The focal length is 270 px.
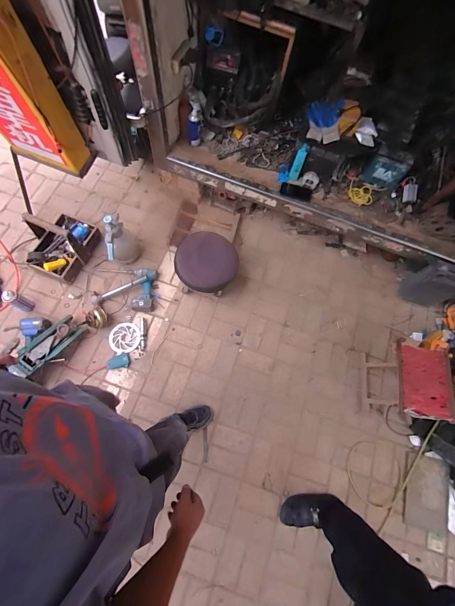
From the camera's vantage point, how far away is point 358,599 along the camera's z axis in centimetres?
69.9

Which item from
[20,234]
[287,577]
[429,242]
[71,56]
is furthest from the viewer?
[20,234]

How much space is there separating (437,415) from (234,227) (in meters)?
1.352

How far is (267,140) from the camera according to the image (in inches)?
56.02

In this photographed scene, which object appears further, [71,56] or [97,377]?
[97,377]

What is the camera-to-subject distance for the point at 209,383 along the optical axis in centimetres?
136.8

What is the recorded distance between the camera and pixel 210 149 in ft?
4.777

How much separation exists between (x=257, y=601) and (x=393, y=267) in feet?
5.752

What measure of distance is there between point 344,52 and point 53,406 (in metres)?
1.593

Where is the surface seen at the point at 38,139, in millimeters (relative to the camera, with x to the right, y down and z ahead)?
(-803, -694, 1149)

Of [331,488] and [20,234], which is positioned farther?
[20,234]

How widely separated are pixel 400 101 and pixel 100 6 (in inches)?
59.12

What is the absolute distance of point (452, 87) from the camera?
55.65 inches

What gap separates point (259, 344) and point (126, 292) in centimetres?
76.4

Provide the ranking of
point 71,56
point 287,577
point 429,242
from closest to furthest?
point 71,56, point 287,577, point 429,242

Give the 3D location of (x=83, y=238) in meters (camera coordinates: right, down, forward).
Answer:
(-0.777, -0.347, 1.461)

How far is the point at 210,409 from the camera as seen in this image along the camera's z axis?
131.5 centimetres

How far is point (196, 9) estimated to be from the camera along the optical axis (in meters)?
1.110

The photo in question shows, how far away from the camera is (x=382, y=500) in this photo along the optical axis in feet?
4.042

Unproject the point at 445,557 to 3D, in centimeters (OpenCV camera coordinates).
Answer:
(93.1, 108.9, 115.7)

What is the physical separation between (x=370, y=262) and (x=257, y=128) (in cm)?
101.3

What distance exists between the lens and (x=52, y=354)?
48.68 inches

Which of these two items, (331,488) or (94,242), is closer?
(331,488)
